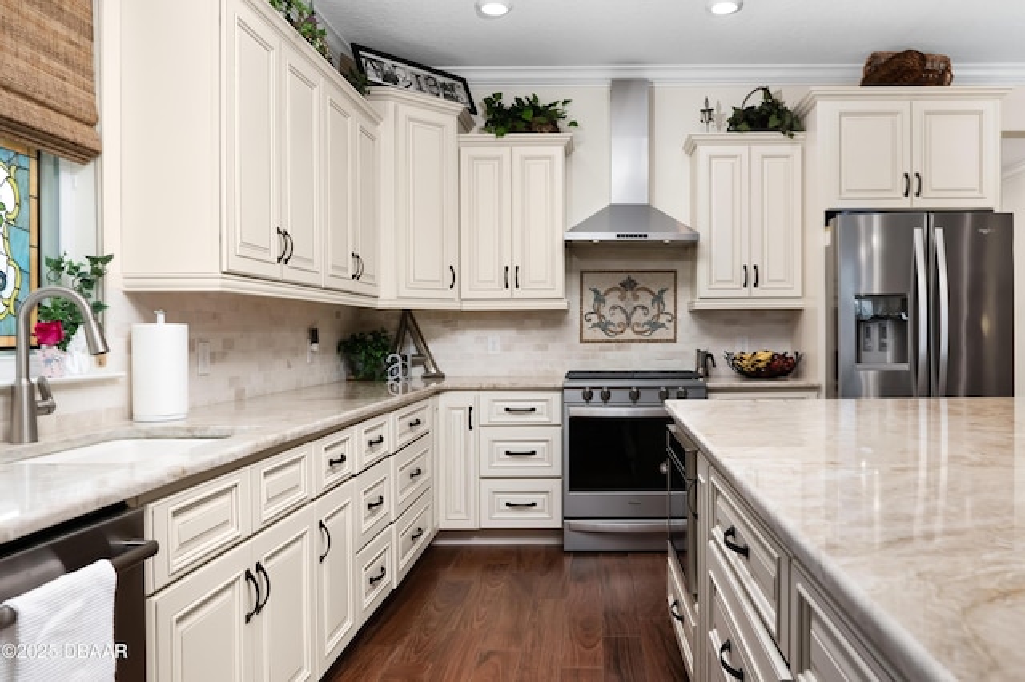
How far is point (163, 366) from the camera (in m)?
1.952
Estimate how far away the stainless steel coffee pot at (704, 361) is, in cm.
406.2
